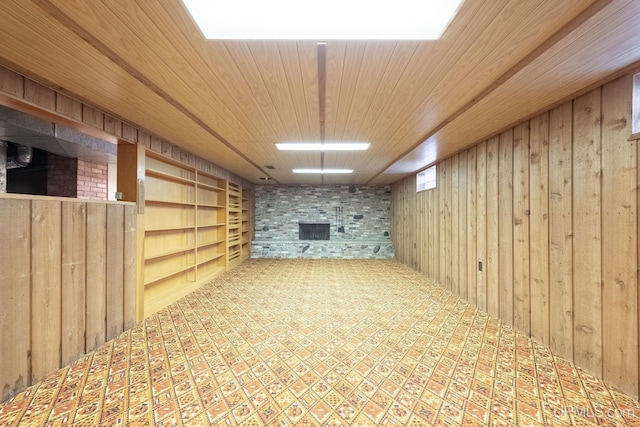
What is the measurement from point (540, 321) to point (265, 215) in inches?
244

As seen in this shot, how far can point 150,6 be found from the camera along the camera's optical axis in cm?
105

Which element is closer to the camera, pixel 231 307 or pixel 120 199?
pixel 120 199

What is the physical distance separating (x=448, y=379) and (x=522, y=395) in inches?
16.8

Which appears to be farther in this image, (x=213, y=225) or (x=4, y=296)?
(x=213, y=225)

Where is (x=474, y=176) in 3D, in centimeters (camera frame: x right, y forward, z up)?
(205, 319, 49)

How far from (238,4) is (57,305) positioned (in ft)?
8.00

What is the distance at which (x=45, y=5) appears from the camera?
1039 mm

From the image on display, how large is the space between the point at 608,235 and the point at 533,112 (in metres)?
1.13

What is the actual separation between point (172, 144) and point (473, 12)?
3306 millimetres

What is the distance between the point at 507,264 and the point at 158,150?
4.21 metres

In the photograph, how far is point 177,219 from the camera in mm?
3695

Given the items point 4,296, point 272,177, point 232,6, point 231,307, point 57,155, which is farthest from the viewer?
point 272,177

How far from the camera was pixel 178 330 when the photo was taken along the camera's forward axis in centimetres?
245

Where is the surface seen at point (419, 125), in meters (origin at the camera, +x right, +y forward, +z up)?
(0.99, 2.40, 0.88)

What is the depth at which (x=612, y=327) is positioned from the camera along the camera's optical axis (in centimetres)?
167

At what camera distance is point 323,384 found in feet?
5.46

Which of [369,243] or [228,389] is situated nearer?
[228,389]

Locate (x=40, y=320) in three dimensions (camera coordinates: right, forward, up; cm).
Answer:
(-200, 172, -77)

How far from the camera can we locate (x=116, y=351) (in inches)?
81.4

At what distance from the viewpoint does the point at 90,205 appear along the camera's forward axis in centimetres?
211

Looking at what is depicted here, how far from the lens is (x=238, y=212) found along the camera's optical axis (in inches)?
231

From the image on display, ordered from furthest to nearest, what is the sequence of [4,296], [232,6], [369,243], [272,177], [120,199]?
[369,243] > [272,177] > [120,199] > [4,296] > [232,6]
